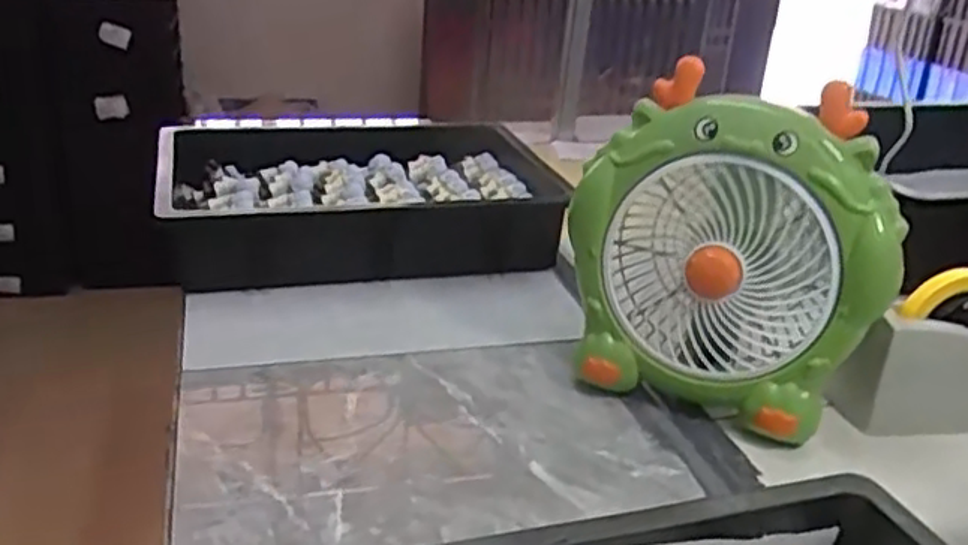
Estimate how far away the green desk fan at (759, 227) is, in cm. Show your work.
Edge pixels: (698, 56), (698, 404)
True size ≈ 29.1 cm
Size in pixels = 404 - 56 = 348 px
Focal length ≈ 860 px
Depth = focal length × true size / size in pixels = 860 × 29.1 / 348 = 71.9 cm
